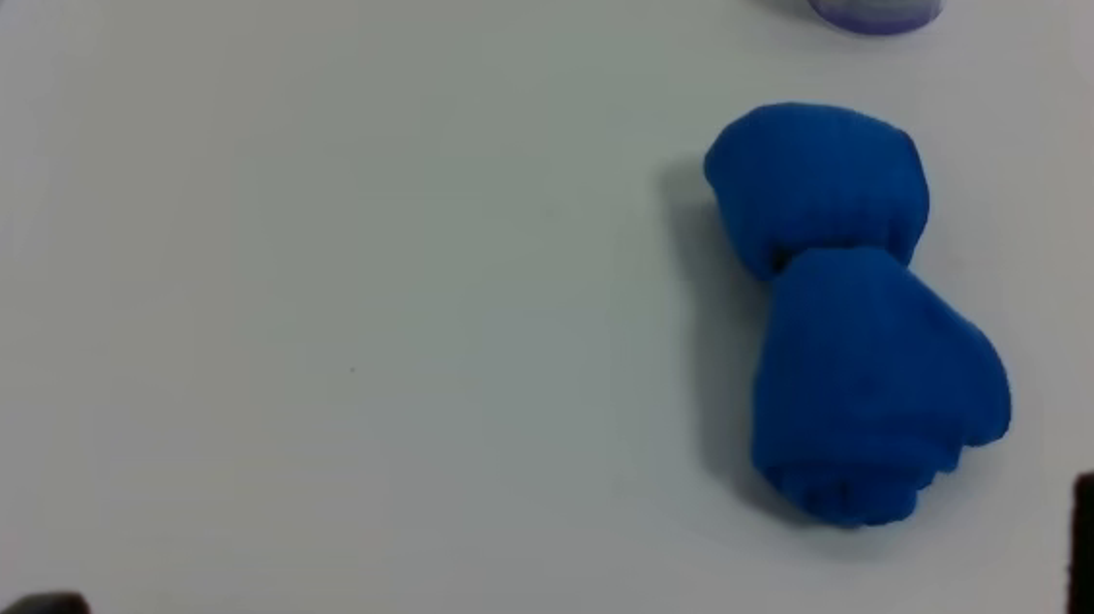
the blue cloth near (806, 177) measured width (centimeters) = 7.4
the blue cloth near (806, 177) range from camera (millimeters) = 416
